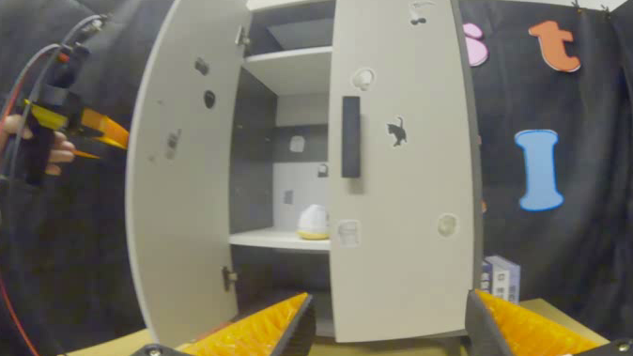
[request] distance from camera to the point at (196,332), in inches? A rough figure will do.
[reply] Around 17 inches.
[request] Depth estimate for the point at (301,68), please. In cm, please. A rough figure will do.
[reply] Around 72 centimeters.
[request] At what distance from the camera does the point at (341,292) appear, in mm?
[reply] Around 464 millimeters.
